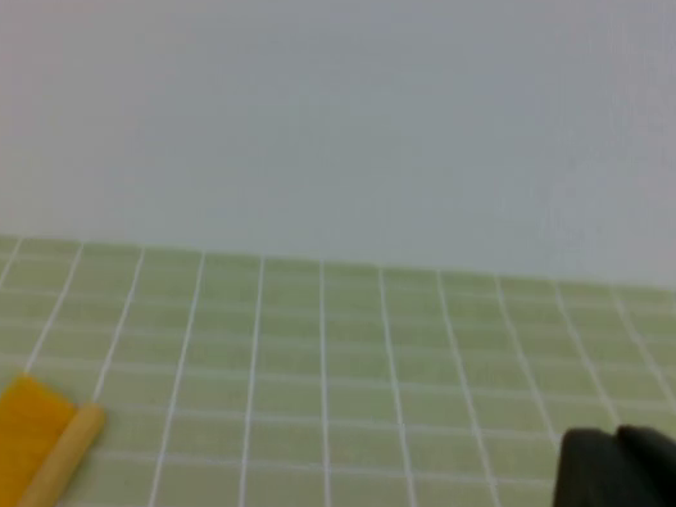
### Depth reading at the brush at pixel (x=8, y=471)?
42 centimeters, roughly.

### Depth reading at point (x=594, y=267)?
66 centimeters, roughly.

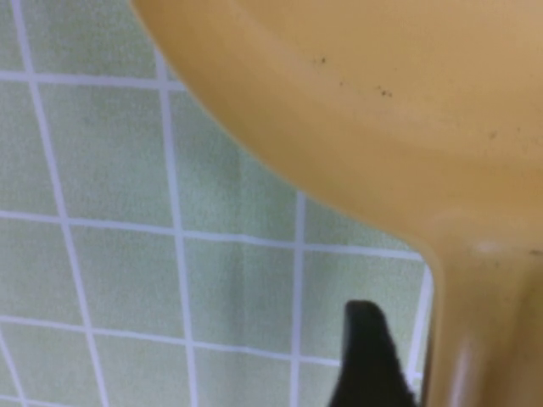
### Depth reading at point (x=33, y=135)?
19 centimeters, roughly.

### Depth reading at point (x=215, y=159)?
18 centimeters, roughly.

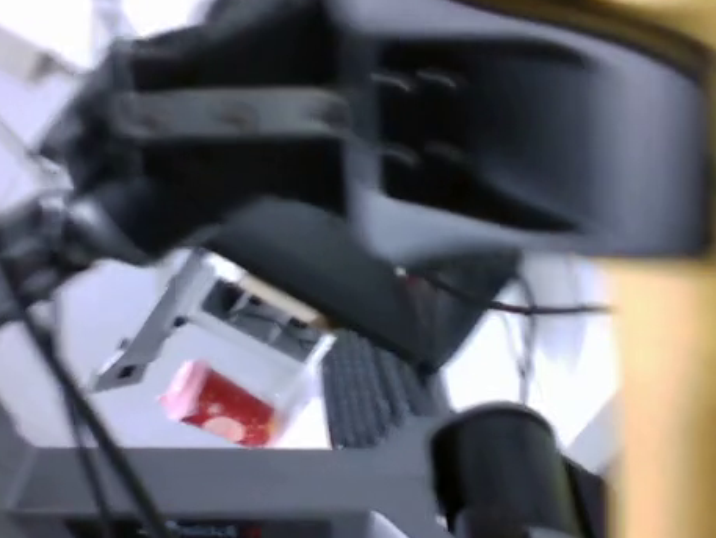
### Depth reading at point (x=321, y=535)?
41 centimeters, roughly.

### Depth reading at point (x=36, y=537)?
42 centimeters, roughly.

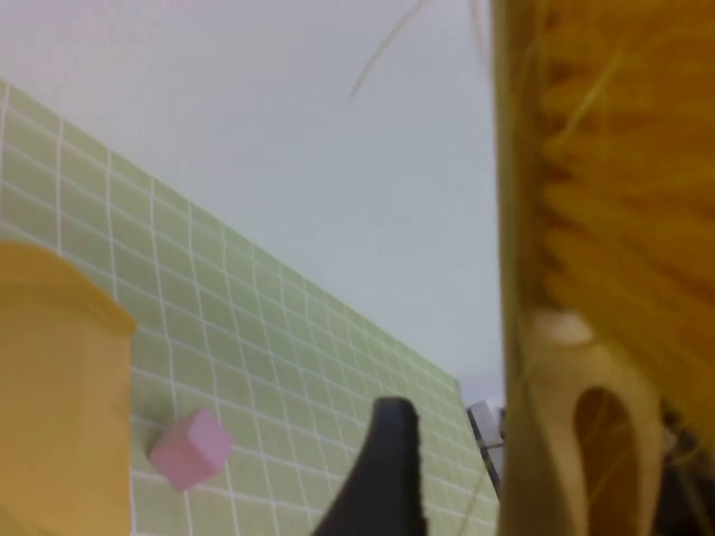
### Depth reading at the green grid mat at pixel (x=257, y=324)?
66 centimeters, roughly.

### Depth reading at the yellow dustpan at pixel (x=56, y=391)?
40 centimeters, roughly.

